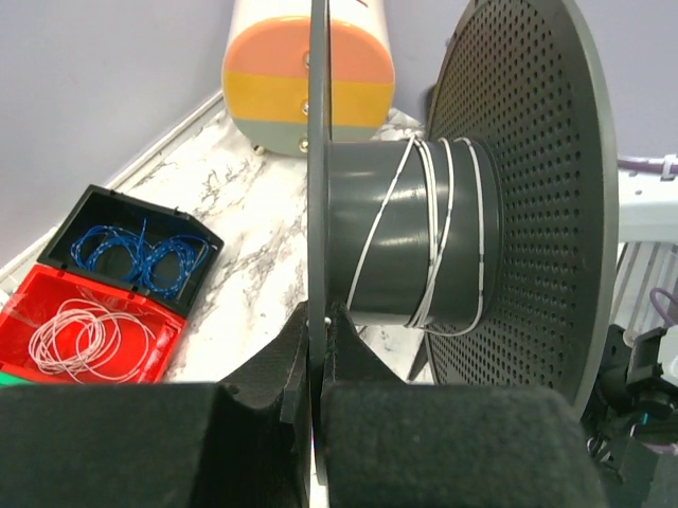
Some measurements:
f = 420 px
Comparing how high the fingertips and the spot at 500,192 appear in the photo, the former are lower.
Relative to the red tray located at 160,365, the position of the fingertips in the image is higher.
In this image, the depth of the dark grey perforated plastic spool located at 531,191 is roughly 0.13 metres.
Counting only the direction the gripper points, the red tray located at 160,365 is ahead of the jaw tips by 0.14 metres.
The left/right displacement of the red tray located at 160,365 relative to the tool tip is 0.21 metres to the left.
